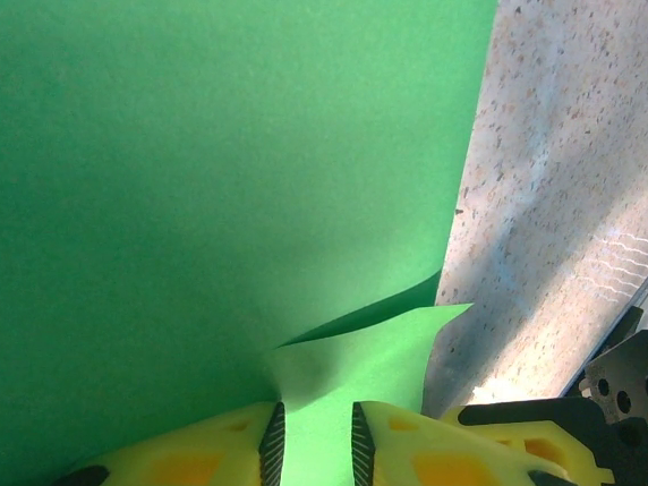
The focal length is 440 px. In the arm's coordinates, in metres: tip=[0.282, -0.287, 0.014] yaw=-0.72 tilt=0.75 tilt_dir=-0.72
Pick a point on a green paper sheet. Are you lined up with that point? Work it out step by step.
Green paper sheet: pixel (375, 363)
Going straight down, the gripper lands at: (299, 409)
Gap right in the picture ~ 0.023 m
Gap up in the picture ~ 0.001 m
Picture right, in the arm's axes = (cos(yaw), sin(yaw)) = (cos(-0.72), sin(-0.72)) = (0.752, -0.659)
Picture up, in the arm's axes = (-sin(yaw), cos(yaw)) = (0.659, 0.752)
Move = gap right * picture right + gap up * picture up = 0.023 * (0.752, -0.659) + 0.001 * (0.659, 0.752) = (0.018, -0.014) m
Goal = tip + move = (0.282, -0.287) + (0.018, -0.014) = (0.300, -0.301) m
Distance to move = sqrt(0.018**2 + (-0.014)**2) = 0.023 m
Lined up (within 0.02 m)? 0.023 >= 0.02, so no
